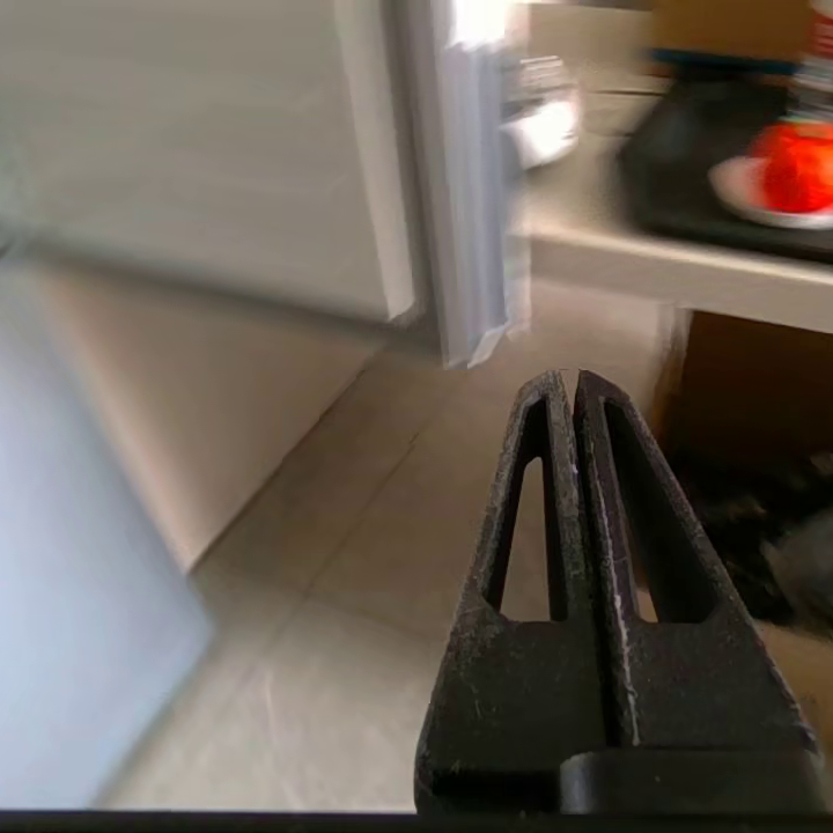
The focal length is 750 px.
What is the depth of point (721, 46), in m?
0.76
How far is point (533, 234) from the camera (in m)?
0.57
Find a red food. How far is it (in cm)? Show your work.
Position in the image: (820, 157)
Opposite edges: (812, 123), (812, 211)
Span in pixels = 211 - 123 = 88 px
True span ≈ 6.2 cm
Depth = focal length * true span / span in pixels = 750 * 6.2 / 88 = 52.8 cm
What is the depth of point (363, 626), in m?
1.27
